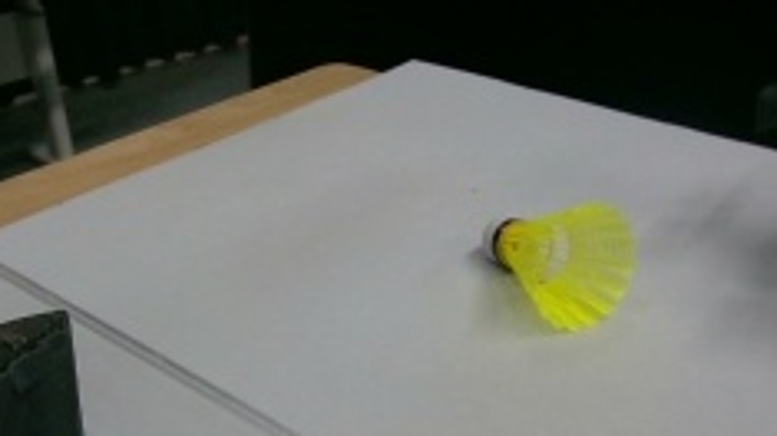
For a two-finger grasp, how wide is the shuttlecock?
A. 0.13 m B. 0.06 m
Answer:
B. 0.06 m
